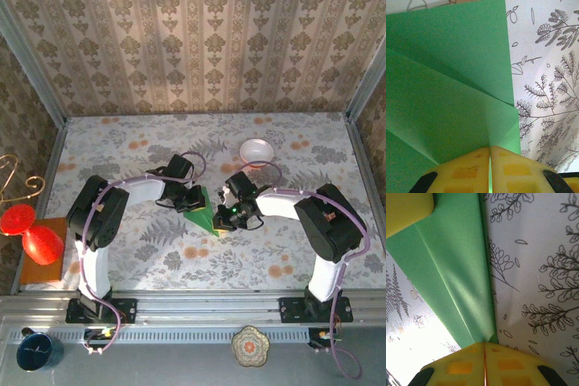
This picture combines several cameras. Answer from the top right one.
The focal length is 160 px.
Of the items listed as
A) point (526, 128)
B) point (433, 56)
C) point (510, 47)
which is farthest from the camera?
point (526, 128)

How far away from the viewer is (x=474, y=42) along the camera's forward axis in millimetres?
72

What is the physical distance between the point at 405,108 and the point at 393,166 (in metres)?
0.027

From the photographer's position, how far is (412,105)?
0.065m

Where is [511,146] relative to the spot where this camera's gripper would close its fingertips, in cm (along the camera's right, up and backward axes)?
(1.6, 0.0, -1.5)

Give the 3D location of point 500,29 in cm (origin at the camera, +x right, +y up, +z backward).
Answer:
(0.9, 3.3, -7.8)

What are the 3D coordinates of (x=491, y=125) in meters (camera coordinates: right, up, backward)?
(0.006, -0.017, -0.093)

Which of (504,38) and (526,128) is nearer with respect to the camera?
(504,38)

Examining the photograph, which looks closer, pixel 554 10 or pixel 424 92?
pixel 424 92

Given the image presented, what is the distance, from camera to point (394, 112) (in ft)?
0.204

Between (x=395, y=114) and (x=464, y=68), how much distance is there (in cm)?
3.4

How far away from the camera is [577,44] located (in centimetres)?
11.9

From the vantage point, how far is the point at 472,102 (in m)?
0.081

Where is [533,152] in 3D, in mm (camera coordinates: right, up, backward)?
(43, -48, -132)

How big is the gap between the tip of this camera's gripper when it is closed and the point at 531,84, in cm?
5.2

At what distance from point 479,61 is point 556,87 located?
7.5 cm

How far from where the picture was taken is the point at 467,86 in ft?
0.253

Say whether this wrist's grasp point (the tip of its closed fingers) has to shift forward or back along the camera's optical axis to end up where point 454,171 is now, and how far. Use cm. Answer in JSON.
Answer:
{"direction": "back", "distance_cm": 2.8}

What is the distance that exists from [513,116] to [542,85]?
0.104 ft

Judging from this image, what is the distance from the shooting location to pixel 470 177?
0.199ft

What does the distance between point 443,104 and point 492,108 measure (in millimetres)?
29

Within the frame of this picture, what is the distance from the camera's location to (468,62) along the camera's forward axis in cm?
7.4

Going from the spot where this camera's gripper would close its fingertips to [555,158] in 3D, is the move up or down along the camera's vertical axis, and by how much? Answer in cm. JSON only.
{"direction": "down", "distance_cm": 3.0}

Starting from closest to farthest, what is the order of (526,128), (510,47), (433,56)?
1. (433,56)
2. (510,47)
3. (526,128)

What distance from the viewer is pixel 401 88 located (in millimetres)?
61
